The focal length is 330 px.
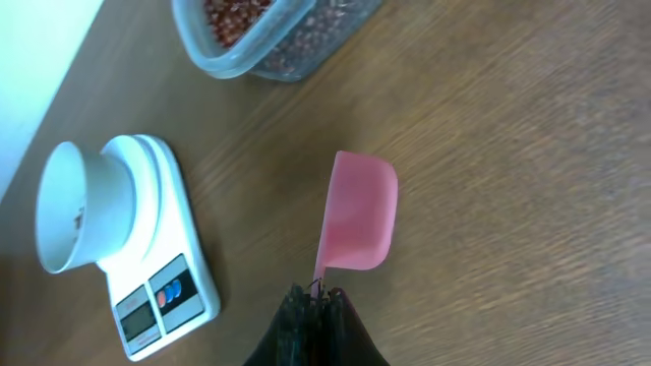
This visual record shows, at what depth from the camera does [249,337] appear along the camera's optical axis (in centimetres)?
26.8

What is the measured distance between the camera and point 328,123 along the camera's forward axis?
9.49 inches

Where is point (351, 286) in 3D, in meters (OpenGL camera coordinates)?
(0.019, -0.069, -0.219)

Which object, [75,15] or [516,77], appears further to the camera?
[75,15]

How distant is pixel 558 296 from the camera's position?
15.5 centimetres

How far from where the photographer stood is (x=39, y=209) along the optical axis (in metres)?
0.334

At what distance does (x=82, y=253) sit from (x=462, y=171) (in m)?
0.308

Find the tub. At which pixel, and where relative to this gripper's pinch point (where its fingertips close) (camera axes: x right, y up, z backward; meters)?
[276, 42], offset (-0.026, 0.115, -0.092)

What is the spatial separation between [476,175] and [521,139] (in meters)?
0.028

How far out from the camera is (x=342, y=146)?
0.232 m

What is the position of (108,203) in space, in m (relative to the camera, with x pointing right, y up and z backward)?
(-0.188, -0.019, -0.288)

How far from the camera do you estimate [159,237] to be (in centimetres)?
31.3

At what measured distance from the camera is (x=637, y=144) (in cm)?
14.4

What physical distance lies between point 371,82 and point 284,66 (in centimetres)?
6.1

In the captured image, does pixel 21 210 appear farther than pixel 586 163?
Yes

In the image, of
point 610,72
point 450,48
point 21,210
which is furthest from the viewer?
point 21,210

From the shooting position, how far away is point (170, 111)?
0.369 meters

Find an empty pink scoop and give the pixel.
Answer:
(358, 218)

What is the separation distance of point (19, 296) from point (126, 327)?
463 millimetres
